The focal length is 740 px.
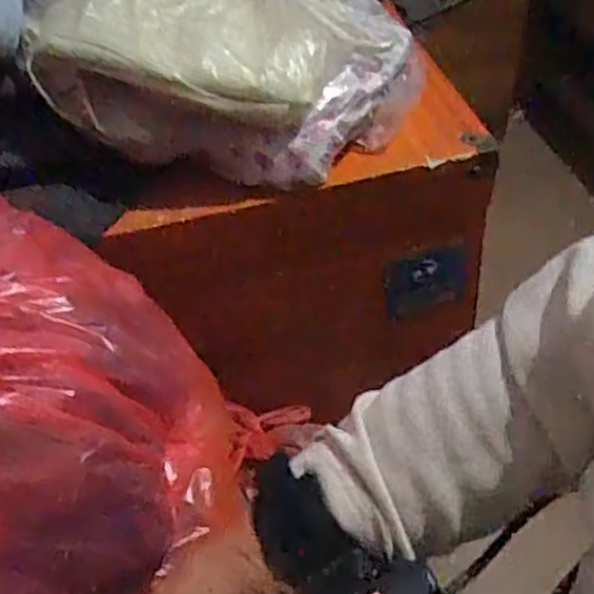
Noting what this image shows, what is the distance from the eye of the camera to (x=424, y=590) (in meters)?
0.35

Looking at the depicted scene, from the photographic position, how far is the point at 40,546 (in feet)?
1.27

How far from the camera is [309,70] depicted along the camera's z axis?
53.4 centimetres

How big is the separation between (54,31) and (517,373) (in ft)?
1.31

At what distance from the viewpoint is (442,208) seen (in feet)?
2.02

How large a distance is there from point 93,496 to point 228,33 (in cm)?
33.4

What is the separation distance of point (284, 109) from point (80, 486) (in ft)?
0.96

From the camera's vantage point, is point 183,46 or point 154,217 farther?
point 154,217

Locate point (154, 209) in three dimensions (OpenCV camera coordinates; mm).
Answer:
(-113, -69, 576)

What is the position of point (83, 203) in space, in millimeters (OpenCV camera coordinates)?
(-169, -74, 577)

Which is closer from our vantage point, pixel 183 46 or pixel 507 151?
pixel 183 46

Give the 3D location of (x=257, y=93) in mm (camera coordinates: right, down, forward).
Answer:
(-28, -146, 519)

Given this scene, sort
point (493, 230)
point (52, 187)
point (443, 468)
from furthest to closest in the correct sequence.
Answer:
1. point (493, 230)
2. point (52, 187)
3. point (443, 468)

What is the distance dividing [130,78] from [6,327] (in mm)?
216

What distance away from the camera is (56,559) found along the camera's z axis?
393mm

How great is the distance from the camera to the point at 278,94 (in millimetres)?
522

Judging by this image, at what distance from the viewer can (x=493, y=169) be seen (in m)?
0.60

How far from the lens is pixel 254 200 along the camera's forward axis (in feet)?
1.89

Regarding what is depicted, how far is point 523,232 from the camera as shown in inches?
25.32

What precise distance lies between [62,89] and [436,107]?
0.30 metres

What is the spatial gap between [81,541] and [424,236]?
0.37 metres

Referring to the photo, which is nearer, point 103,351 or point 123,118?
point 103,351

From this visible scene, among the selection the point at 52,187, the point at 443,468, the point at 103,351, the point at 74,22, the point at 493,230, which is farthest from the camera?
the point at 493,230
